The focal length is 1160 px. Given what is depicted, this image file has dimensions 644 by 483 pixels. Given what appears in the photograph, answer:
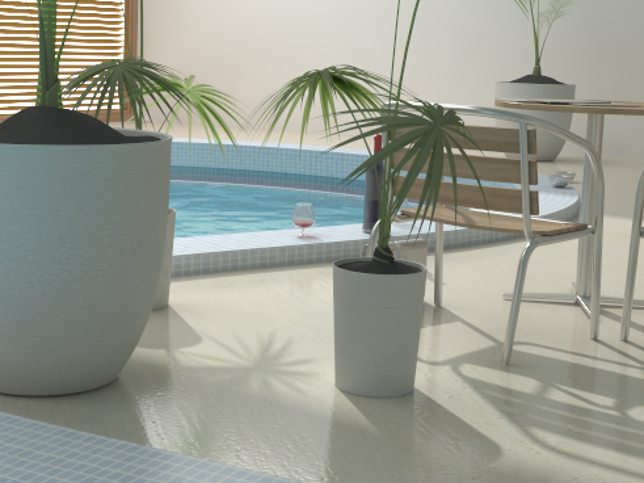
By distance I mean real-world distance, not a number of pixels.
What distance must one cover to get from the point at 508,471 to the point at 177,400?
848 mm

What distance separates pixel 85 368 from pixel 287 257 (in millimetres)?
1978

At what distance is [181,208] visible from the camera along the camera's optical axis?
812 centimetres

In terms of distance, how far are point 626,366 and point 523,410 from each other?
23.5 inches

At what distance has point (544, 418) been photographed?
9.63 ft

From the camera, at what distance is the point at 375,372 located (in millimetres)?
3012

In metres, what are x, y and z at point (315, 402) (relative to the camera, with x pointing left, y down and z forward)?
(0.02, 0.40, 2.96)

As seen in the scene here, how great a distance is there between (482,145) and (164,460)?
1596 mm

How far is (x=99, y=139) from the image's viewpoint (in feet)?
9.26

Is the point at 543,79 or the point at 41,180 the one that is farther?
the point at 543,79

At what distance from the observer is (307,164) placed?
30.6 ft

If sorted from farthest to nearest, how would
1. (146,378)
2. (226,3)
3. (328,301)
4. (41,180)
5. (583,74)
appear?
1. (226,3)
2. (583,74)
3. (328,301)
4. (146,378)
5. (41,180)

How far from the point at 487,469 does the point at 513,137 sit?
3.85 ft

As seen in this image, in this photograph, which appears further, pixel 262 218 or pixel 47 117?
pixel 262 218

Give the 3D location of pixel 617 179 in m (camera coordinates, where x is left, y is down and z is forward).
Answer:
(-2.14, -0.46, 8.66)

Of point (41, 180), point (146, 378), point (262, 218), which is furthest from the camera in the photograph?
point (262, 218)

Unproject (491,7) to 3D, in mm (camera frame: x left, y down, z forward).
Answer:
(-1573, -2187, 10923)

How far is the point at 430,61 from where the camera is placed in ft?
37.0

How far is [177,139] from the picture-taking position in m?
9.74

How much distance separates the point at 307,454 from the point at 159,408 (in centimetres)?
45

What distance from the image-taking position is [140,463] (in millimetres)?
2249

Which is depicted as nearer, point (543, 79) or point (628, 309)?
point (628, 309)

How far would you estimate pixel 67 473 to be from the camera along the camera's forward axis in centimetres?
218
